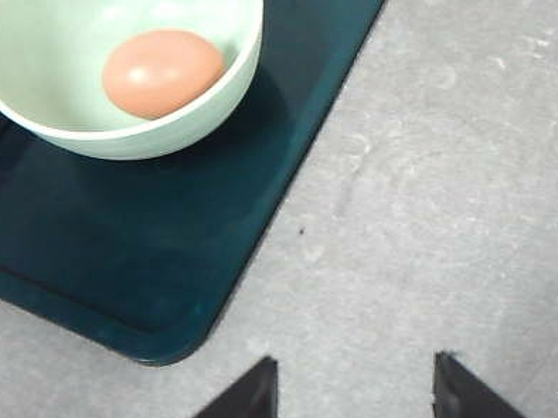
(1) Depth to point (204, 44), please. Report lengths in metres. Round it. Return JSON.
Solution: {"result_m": 0.33}
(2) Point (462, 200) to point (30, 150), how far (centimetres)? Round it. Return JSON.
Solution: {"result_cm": 23}
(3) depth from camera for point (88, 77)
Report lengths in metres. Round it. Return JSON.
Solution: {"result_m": 0.35}
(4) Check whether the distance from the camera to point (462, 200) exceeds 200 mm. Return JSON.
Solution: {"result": true}
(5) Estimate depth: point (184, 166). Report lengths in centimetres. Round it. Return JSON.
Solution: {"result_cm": 34}
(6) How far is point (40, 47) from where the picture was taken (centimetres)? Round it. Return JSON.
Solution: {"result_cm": 33}
